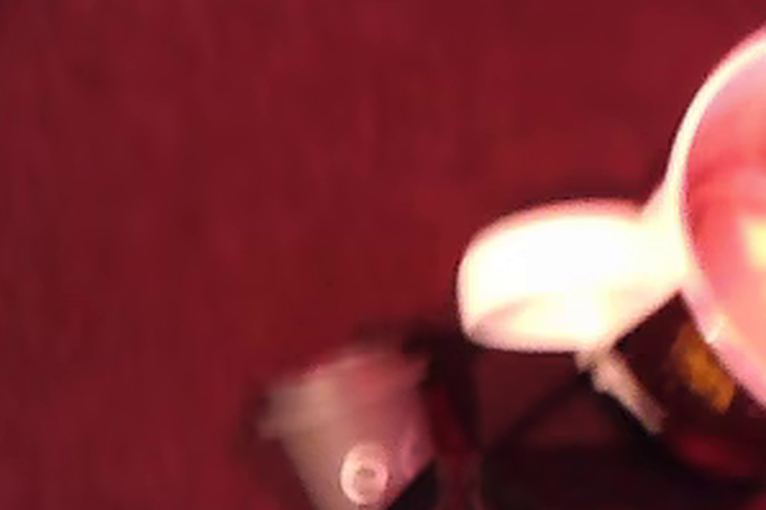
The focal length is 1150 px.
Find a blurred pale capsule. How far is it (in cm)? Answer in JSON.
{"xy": [349, 436], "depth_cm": 22.2}
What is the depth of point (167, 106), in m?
0.267
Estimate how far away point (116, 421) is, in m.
0.244
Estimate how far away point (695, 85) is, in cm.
29.2
